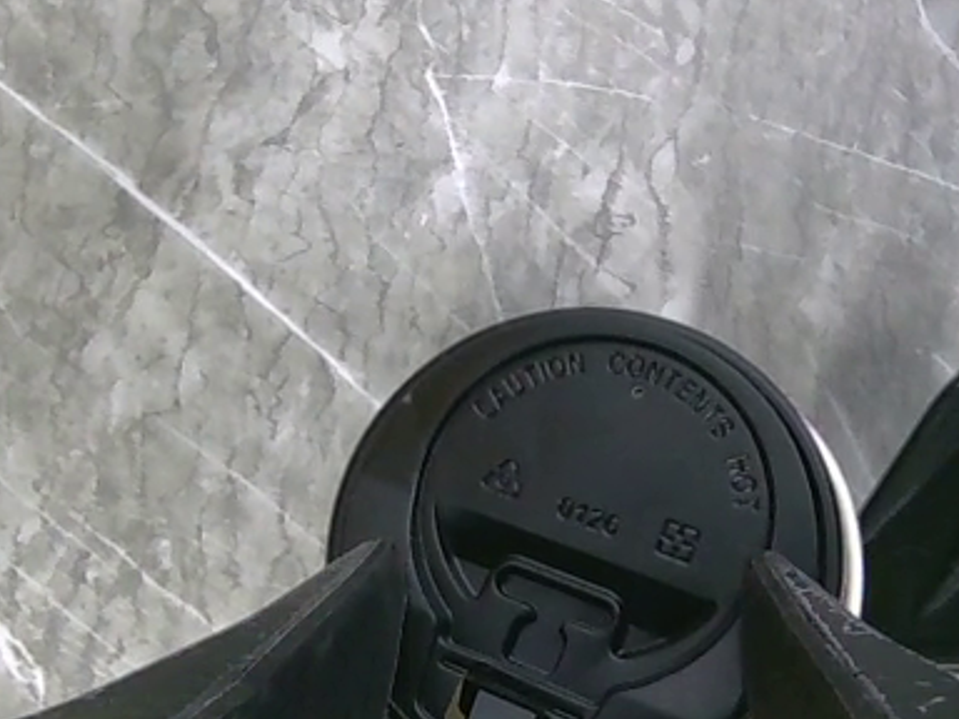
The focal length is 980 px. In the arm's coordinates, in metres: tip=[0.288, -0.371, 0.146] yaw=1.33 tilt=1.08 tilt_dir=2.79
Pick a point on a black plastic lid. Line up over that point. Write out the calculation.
Black plastic lid: at (580, 475)
Spot straight below the gripper: (561, 574)
Error right in the image ≈ 0.003 m
Error up in the image ≈ 0.016 m
Image right, in the arm's axes = (cos(yaw), sin(yaw)) = (cos(1.33), sin(1.33)) = (0.238, 0.971)
Image up, in the arm's axes = (-sin(yaw), cos(yaw)) = (-0.971, 0.238)
Move = error right × image right + error up × image up = 0.003 × (0.238, 0.971) + 0.016 × (-0.971, 0.238) = (-0.015, 0.007) m
New position = tip + move = (0.288, -0.371) + (-0.015, 0.007) = (0.273, -0.364) m
Length of the move = √((-0.015)² + 0.007²) = 0.017 m
Lined up already (within 0.02 m)? 0.017 < 0.02, so yes
